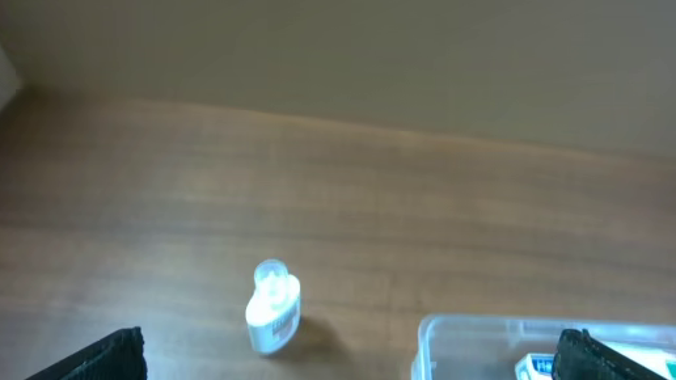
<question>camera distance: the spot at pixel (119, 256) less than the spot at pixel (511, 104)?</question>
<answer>yes</answer>
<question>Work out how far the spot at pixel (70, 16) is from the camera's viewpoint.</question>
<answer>61.3 cm</answer>
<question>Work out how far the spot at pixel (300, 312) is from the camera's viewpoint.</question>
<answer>49.5 cm</answer>
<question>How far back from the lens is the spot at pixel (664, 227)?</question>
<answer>60.0 cm</answer>
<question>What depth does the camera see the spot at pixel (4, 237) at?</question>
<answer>54.3 cm</answer>
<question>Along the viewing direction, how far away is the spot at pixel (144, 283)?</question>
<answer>51.2 cm</answer>
